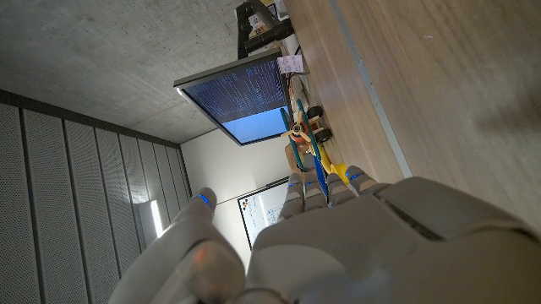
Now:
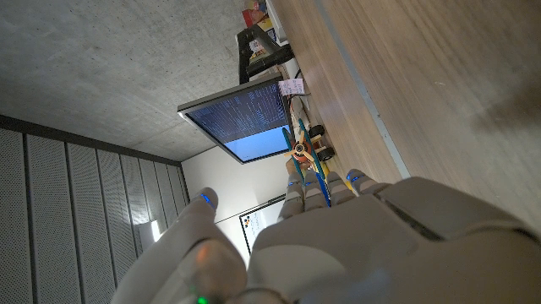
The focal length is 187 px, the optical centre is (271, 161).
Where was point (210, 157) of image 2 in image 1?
[209, 140]
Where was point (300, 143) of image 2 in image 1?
[298, 123]
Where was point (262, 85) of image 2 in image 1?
[260, 61]
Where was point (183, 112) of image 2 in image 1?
[180, 88]
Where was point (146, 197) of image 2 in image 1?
[146, 178]
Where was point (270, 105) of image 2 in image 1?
[268, 84]
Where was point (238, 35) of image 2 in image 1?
[237, 8]
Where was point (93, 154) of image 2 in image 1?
[91, 133]
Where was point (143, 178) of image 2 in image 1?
[142, 159]
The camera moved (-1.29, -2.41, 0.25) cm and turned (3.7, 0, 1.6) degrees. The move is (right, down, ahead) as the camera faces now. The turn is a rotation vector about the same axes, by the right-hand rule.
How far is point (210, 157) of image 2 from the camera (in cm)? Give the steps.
Same point in image 1: (209, 140)
Lens distortion: small
Without the rotation = (209, 140) rotated by (-3.7, 0, -1.6) degrees = (209, 154)
Shift in y = 154 - 157 = -3 px, too small to triangulate
Estimated depth ≈ 255.7 cm
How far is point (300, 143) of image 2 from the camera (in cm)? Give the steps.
Same point in image 1: (298, 123)
Lens distortion: small
Without the rotation = (298, 123) rotated by (-3.7, 0, -1.6) degrees = (297, 135)
Shift in y = 135 - 143 = -8 px, too small to triangulate
Estimated depth ≈ 71.0 cm
